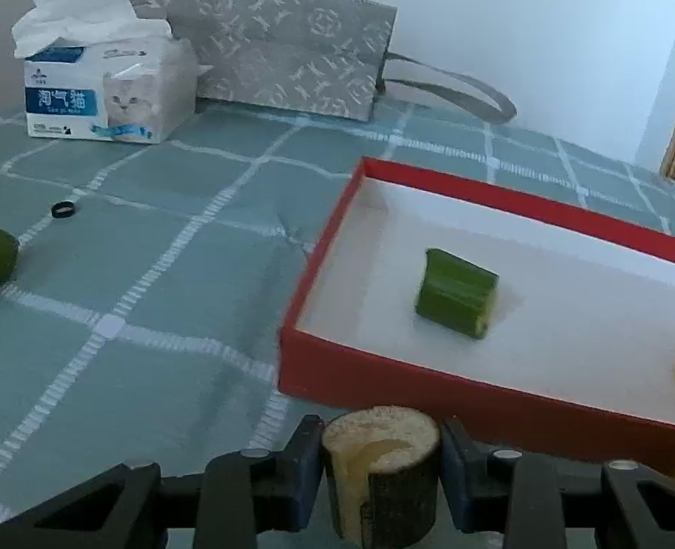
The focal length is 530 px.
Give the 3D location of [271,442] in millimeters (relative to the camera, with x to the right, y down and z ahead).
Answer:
(-25, 62, 191)

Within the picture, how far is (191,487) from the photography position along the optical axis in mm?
94

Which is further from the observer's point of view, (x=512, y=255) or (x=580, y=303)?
(x=512, y=255)

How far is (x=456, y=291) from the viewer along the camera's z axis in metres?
0.24

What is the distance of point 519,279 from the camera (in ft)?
1.01

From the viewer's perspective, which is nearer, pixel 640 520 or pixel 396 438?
pixel 640 520

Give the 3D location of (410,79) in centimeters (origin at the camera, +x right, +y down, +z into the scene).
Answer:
(8.3, -23.0, 59.2)

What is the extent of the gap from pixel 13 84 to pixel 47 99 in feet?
2.27

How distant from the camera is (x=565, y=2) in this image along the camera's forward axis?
25.83 inches

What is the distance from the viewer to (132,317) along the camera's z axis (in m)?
0.24

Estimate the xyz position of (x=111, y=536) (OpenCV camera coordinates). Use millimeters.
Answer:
(-34, 38, 67)

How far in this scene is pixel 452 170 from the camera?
1.462ft

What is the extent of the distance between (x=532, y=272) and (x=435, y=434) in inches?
8.53

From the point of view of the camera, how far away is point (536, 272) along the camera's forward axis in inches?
12.49

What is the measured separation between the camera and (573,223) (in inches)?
13.40

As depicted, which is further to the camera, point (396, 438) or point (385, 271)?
point (385, 271)

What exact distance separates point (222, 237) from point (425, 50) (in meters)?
0.57

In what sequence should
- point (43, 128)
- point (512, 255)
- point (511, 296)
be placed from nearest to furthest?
point (511, 296) < point (512, 255) < point (43, 128)

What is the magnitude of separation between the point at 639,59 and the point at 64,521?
0.86m

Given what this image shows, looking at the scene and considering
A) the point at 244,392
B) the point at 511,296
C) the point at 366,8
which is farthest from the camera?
the point at 366,8

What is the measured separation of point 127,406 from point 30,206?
7.38 inches

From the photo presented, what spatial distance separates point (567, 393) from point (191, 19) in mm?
458

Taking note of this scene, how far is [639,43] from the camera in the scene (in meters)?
0.66
